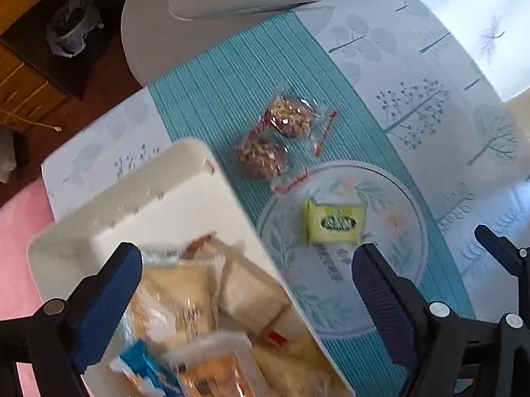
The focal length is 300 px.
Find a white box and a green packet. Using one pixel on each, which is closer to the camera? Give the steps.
White box: pixel (177, 198), depth ≈ 34.0 cm
Green packet: pixel (327, 223), depth ≈ 30.0 cm
Compare the depths: 30.0 < 34.0
Closer: green packet
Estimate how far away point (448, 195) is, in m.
0.303
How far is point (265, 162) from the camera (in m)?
0.308
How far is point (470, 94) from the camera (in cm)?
32.5
